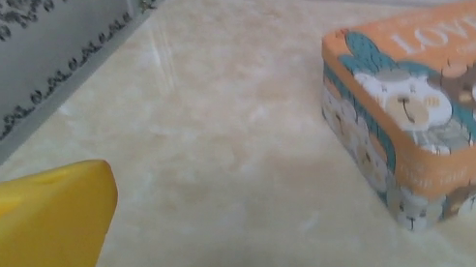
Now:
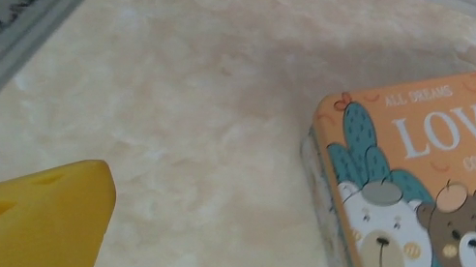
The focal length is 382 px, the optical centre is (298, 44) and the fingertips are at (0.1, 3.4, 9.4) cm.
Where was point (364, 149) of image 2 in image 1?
[369, 54]
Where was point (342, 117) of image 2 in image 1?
[344, 41]
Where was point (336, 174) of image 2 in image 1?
[349, 71]
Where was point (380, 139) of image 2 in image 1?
[381, 48]
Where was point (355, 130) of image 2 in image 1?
[357, 46]
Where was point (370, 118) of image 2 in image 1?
[367, 38]
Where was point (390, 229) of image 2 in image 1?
[407, 93]
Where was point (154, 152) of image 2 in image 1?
[189, 136]
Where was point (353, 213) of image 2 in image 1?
[372, 89]
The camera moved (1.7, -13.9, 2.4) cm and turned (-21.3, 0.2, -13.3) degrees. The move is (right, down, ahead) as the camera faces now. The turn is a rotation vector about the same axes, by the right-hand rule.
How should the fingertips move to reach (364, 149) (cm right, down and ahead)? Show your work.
Match in image 1: (369, 54)
Lens distortion: small
With the camera's turn undone = (369, 54) rotated by (21.3, -0.2, 13.3) degrees = (384, -75)
Shift in y = -75 - 149 = -224 px
Pixels from centre = -75 - 44 = -119 px
Depth = (focal length × move down - pixels from centre × move ahead) / shift = (382 × (-13.9) - (-119) × 2.4) / (-224) = (-5309.8 - (-285.6)) / (-224) = -5024.2 / (-224) = 22.4 cm
Right of the camera = (x - centre x) × depth / focal length = (364 - 298) × 22.4 / 382 = 3.9 cm
Down from the camera = (y - centre y) × depth / focal length = (149 - 44) × 22.4 / 382 = 6.2 cm
Offset = (right, down, depth) - fingertips = (3.9, 6.2, 22.4) - (0.1, 3.4, 9.4) = (3.8, 2.8, 13.0) cm
Between the fingers? no
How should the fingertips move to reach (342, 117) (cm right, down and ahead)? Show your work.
Match in image 1: (344, 41)
Lens distortion: small
With the camera's turn undone = (344, 41) rotated by (21.3, -0.2, 13.3) degrees = (363, -95)
Shift in y = -95 - 117 = -212 px
Pixels from centre = -95 - 44 = -139 px
Depth = (focal length × move down - pixels from centre × move ahead) / shift = (382 × (-13.9) - (-139) × 2.4) / (-212) = (-5309.8 - (-333.6)) / (-212) = -4976.2 / (-212) = 23.5 cm
Right of the camera = (x - centre x) × depth / focal length = (342 - 298) × 23.5 / 382 = 2.7 cm
Down from the camera = (y - centre y) × depth / focal length = (117 - 44) × 23.5 / 382 = 4.5 cm
Offset = (right, down, depth) - fingertips = (2.7, 4.5, 23.5) - (0.1, 3.4, 9.4) = (2.6, 1.1, 14.1) cm
Between the fingers? no
